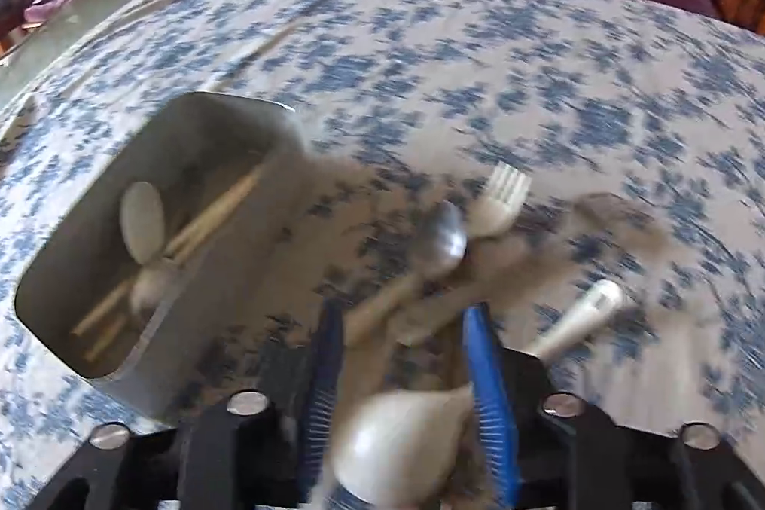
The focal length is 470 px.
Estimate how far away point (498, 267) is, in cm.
26.7
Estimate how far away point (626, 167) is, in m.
0.31
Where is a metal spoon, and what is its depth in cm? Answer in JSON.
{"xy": [446, 241], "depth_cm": 27.4}
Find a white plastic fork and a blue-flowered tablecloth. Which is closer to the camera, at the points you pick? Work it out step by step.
White plastic fork: at (502, 200), depth ≈ 28.6 cm
Blue-flowered tablecloth: at (634, 117), depth ≈ 35.0 cm
Depths: 28.6 < 35.0
Answer: white plastic fork
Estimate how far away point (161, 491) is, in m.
0.06
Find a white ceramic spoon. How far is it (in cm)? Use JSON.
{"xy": [400, 448], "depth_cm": 18.2}
